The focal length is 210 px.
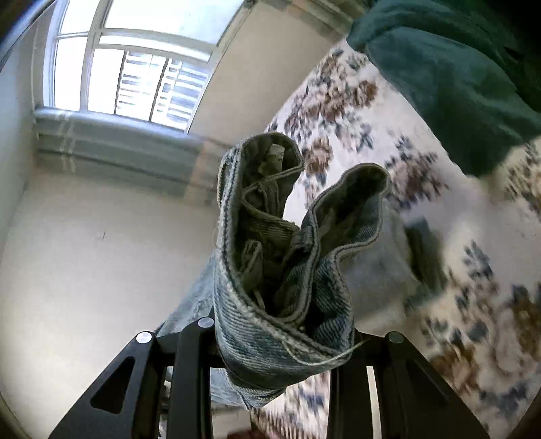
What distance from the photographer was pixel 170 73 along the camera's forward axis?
44.95 inches

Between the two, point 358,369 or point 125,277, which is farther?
point 125,277

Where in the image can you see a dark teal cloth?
(456, 68)

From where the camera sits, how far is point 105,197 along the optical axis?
1.57 metres

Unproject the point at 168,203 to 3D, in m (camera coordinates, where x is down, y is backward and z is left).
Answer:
(-0.264, -1.920, 1.014)

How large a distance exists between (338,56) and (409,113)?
557 millimetres

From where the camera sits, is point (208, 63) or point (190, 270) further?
point (190, 270)

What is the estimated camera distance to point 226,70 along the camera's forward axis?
1011 mm

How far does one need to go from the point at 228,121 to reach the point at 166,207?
3.619 feet

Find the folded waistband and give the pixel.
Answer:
(287, 257)

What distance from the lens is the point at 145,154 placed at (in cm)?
144.0

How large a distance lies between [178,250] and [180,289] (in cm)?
38.0

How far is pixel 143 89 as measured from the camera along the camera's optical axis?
1209 mm

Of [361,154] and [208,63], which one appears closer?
[361,154]

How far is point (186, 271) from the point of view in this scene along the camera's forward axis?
1.77 metres

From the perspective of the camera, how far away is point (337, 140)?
634 millimetres

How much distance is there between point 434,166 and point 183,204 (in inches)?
80.77

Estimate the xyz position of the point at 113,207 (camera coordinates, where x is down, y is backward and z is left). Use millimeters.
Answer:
(-210, -1591, 1501)

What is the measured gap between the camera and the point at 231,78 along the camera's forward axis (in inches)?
41.80
